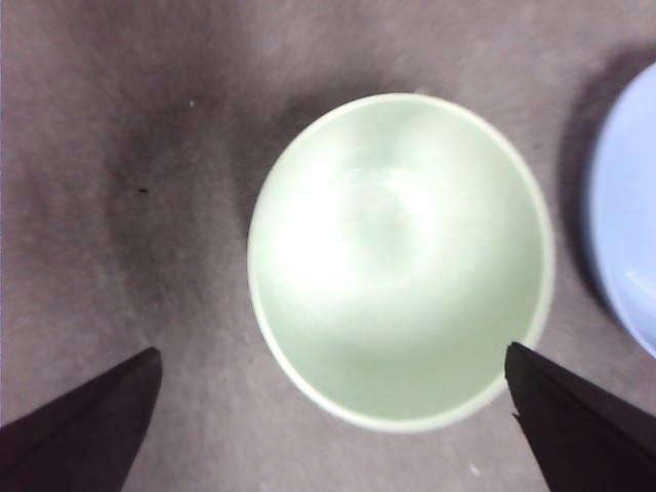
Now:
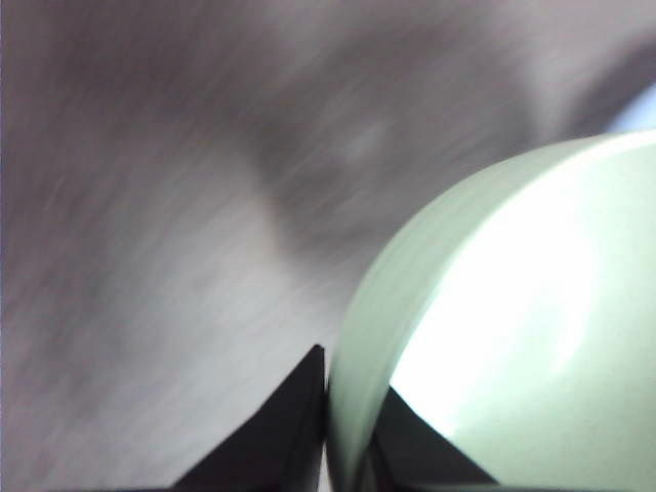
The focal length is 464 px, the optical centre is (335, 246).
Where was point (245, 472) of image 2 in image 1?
on the gripper
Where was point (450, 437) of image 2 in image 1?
[506, 282]
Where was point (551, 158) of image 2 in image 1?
moved
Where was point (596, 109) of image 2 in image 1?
[600, 92]
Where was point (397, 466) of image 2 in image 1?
on the gripper
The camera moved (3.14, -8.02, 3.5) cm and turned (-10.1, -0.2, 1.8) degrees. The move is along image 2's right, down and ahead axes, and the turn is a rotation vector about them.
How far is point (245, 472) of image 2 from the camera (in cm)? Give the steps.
Match in image 1: it moves with the camera, so can't triangulate
Depth ≈ 7.0 cm
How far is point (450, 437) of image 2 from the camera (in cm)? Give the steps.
Match in image 1: (506, 282)
Lens distortion: small
Without the rotation = (506, 282) rotated by (10.1, 0.2, -1.8) degrees = (508, 195)
Shift in y = 195 − 437 = -242 px
Pixels from centre = 195 − 246 = -51 px
Depth = (focal length × move down − pixels from centre × move ahead) / shift = (464 × (-8.02) − (-51) × 3.5) / (-242) = (-3721.28 − (-178.5)) / (-242) = -3542.78 / (-242) = 14.6 cm
